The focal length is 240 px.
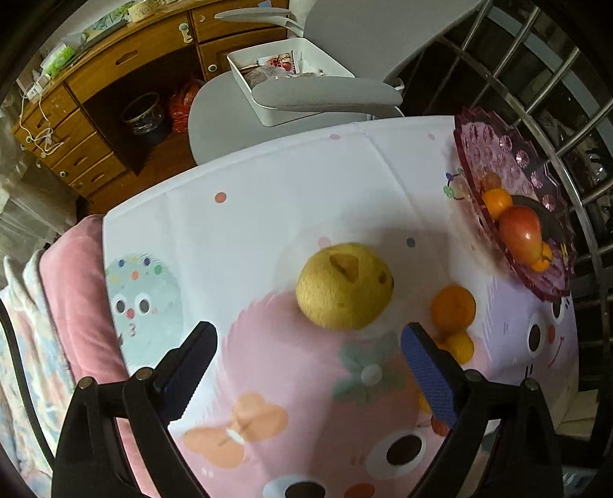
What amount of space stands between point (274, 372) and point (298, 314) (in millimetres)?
57

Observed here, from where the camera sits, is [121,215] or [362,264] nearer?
[362,264]

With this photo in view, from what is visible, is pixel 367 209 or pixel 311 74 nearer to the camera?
pixel 367 209

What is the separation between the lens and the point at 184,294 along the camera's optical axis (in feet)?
0.66

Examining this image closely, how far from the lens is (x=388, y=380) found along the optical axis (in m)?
0.19

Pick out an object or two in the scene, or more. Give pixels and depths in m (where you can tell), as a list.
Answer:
- wooden desk (114,75)
- small yellow fruit (460,345): 0.176 m
- pink cushion (76,288)
- purple fruit plate (512,160)
- cartoon-print tablecloth (268,213): 0.230 m
- big yellow pear (344,286): 0.154 m

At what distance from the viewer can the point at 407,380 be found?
0.19m

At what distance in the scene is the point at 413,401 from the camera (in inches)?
7.19

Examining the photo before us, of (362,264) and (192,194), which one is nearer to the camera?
(362,264)

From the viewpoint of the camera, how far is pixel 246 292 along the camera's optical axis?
206 mm

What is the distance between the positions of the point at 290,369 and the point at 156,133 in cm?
131.7

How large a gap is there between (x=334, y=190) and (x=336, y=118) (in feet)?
1.17

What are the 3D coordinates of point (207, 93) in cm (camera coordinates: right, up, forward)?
(-29.4, 47.1, 55.7)

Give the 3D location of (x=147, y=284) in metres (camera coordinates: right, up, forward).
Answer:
(-0.161, -0.034, 0.200)

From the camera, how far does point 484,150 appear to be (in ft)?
0.84

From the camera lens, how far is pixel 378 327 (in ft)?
0.67

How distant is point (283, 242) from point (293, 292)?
0.157ft

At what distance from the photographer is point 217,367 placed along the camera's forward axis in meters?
0.18
